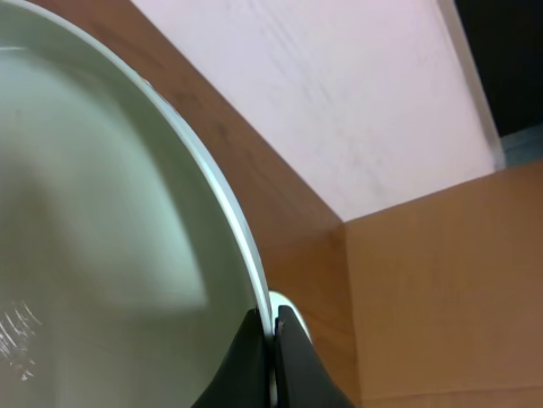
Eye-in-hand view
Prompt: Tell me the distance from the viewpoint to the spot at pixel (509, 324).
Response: 72.0 cm

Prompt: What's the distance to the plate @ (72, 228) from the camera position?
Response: 13.6 cm

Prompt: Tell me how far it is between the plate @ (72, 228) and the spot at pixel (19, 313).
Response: 5.2 cm

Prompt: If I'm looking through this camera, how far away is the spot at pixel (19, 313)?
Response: 15.2 cm

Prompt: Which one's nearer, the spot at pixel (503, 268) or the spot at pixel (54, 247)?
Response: the spot at pixel (54, 247)

